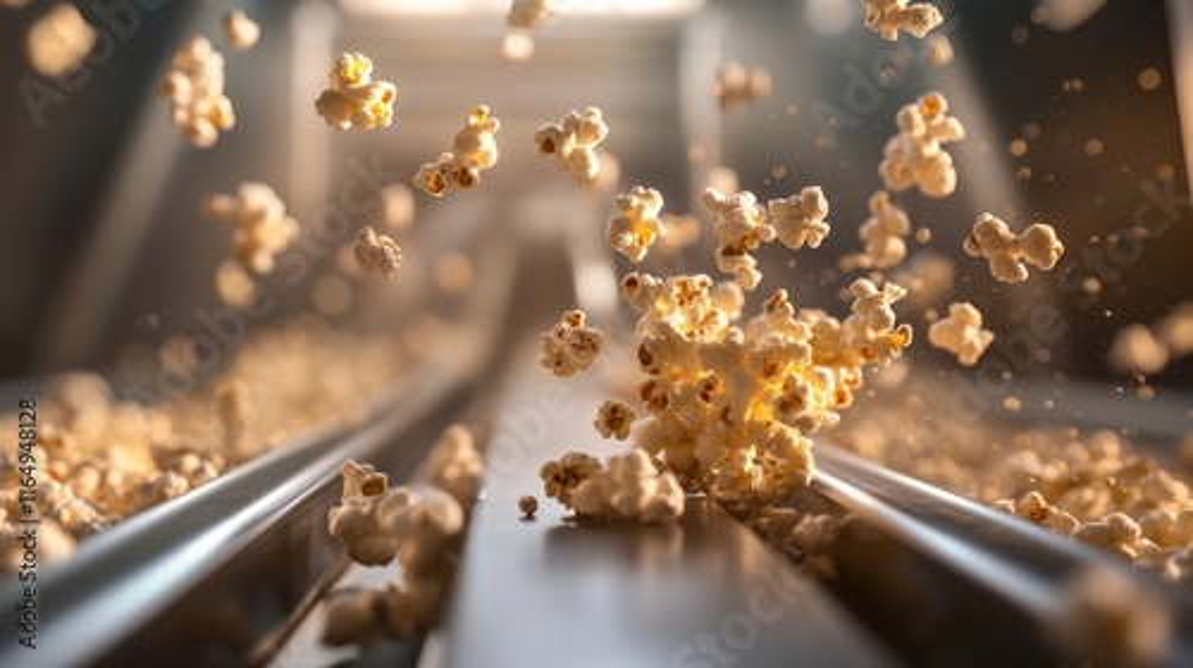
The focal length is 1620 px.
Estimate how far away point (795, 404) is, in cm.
48.1
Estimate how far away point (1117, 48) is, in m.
0.547
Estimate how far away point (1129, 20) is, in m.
0.552
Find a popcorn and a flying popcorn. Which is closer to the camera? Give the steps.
Popcorn: at (614, 487), depth ≈ 47.9 cm
Flying popcorn: at (199, 91), depth ≈ 62.6 cm
Depths: 47.9 < 62.6
Closer to the camera: popcorn
